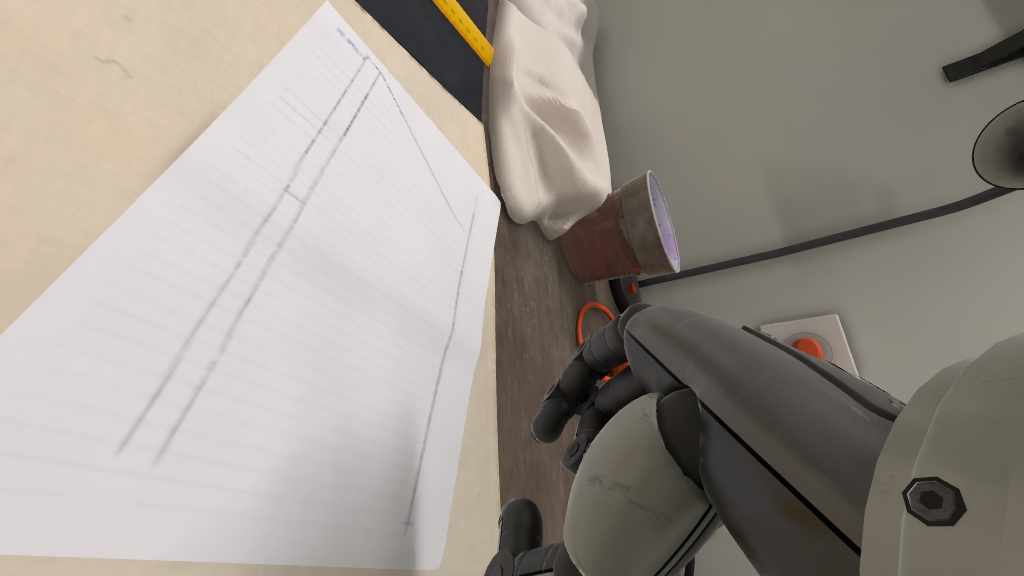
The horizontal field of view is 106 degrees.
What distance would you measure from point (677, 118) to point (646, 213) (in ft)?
1.344

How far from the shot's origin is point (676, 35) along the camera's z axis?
695 millimetres

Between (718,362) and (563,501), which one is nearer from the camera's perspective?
(718,362)

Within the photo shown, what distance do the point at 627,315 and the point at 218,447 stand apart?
0.136 meters

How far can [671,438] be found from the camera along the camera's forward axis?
69 mm

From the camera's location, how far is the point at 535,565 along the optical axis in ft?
0.293

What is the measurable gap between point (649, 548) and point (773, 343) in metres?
0.044

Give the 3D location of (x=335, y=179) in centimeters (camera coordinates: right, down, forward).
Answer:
(-8.5, -5.2, 18.6)

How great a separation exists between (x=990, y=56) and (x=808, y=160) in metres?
0.193

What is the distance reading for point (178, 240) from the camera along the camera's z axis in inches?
5.01

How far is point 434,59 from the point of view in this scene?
0.945 feet

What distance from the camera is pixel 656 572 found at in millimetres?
69

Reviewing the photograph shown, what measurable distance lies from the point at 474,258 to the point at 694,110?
1.872 feet

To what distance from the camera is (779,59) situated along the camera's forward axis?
0.589m

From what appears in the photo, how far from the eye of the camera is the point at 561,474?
1.005 ft

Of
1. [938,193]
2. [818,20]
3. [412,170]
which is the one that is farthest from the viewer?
[818,20]

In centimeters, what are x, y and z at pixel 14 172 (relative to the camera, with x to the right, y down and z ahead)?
(-13.0, -3.0, 10.1)

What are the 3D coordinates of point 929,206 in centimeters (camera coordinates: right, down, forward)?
(49.4, -9.6, 45.7)

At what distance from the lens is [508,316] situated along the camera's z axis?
294mm

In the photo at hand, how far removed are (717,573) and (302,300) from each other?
59.3 centimetres

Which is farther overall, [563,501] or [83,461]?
[563,501]

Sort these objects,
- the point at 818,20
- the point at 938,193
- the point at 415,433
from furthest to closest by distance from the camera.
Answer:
the point at 818,20, the point at 938,193, the point at 415,433
